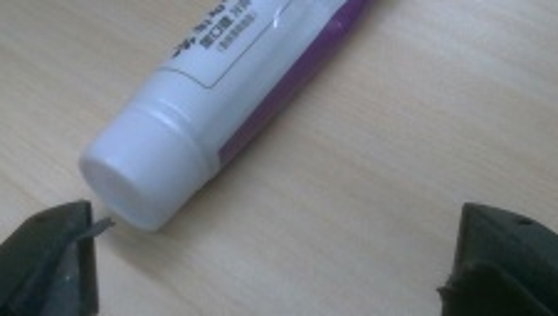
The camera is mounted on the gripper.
Query: what is distance of the spot at pixel column 262, row 164 to the camera
Result: Maybe 158 mm.
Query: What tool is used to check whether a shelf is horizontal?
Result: A spirit level
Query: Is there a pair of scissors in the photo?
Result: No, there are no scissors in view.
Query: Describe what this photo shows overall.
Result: A white and purple tube with a white cap and dark printed characters lies diagonally on a light wood-grain surface. Two dark gripper fingers show at the lower left and lower right corners. The picture is slightly blurry, and the tube runs out of view at the top.
Query: What's the camera's distance to the toothpaste tube at column 270, row 38?
Result: The depth is 150 mm.
